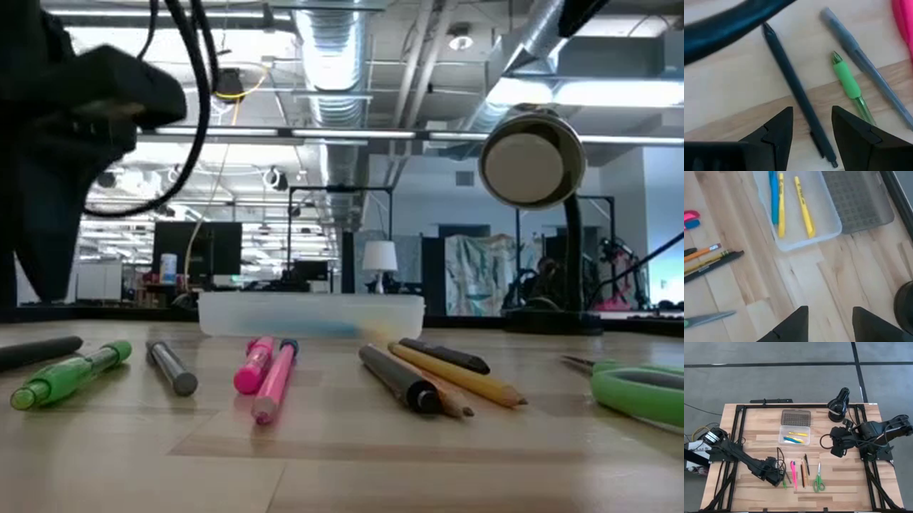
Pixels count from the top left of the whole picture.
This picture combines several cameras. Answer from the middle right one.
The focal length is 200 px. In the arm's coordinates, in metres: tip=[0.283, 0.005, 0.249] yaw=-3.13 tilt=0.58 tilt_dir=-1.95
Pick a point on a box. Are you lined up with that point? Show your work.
Box: at (796, 205)
Spot straight below the gripper: (782, 314)
Error right in the picture ≈ 0.023 m
Error up in the picture ≈ 0.224 m
Picture right, in the arm's axes = (cos(yaw), sin(yaw)) = (cos(-3.13), sin(-3.13)) = (-1.000, -0.012)
Picture up, in the arm's axes = (-sin(yaw), cos(yaw)) = (0.012, -1.000)
Move = error right × picture right + error up × picture up = 0.023 × (-1.000, -0.012) + 0.224 × (0.012, -1.000) = (-0.020, -0.224) m
Target = tip + move = (0.283, 0.005) + (-0.020, -0.224) = (0.263, -0.219) m
Length of the move = √((-0.020)² + (-0.224)²) = 0.225 m
Lined up (within 0.02 m)? 0.225 ≥ 0.02, so no
